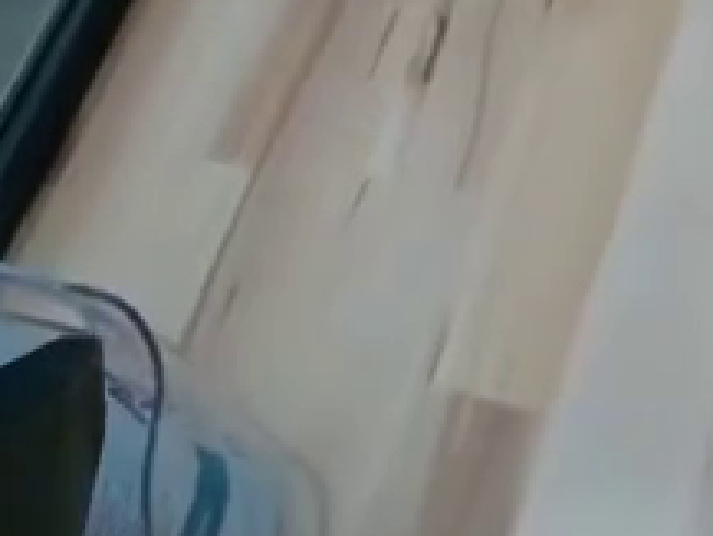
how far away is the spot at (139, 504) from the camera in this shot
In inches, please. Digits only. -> 10.3
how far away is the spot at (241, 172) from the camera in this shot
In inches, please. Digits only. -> 15.2
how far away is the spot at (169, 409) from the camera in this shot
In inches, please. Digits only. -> 11.1
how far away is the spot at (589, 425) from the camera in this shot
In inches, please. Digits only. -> 11.8
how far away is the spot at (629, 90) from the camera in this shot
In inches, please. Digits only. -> 13.2
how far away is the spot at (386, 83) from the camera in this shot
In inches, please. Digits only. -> 14.8
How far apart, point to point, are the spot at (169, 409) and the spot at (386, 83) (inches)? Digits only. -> 5.9
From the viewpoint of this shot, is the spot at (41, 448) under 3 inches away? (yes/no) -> No.
